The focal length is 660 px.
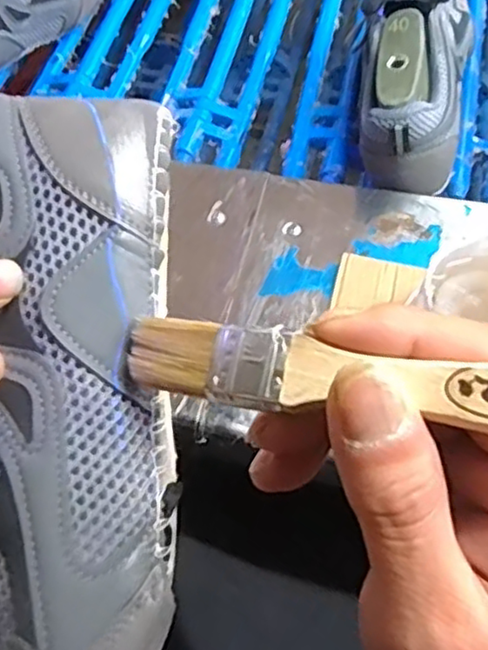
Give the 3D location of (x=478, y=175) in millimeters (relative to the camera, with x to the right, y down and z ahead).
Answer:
(209, -133, 583)

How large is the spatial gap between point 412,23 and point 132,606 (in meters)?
0.48

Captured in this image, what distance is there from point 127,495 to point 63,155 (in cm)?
12.2

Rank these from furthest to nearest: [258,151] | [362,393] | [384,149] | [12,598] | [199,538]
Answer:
[258,151] → [199,538] → [384,149] → [12,598] → [362,393]

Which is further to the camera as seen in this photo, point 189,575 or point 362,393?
point 189,575

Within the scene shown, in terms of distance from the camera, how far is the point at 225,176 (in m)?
0.55

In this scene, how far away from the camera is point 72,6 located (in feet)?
2.25

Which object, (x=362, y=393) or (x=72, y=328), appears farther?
(x=72, y=328)

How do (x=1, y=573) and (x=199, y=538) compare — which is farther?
(x=199, y=538)

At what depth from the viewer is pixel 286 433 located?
0.692 feet

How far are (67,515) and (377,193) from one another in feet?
1.33

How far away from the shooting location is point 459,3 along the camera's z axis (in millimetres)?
609

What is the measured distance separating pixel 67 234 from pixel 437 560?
0.16 metres

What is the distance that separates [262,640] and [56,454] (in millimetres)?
381

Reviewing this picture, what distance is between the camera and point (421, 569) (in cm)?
16.9

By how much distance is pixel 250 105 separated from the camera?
0.65 metres

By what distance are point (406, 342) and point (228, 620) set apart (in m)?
0.42

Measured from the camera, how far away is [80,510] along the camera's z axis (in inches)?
8.72

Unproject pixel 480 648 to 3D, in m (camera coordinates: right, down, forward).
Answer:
(0.059, 0.080, 0.172)

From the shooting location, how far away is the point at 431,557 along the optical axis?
0.17 meters

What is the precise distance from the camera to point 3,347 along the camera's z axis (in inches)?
8.89

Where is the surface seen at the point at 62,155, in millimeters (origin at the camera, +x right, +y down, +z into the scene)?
(-66, -61, 235)

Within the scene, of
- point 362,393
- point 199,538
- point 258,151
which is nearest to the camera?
point 362,393
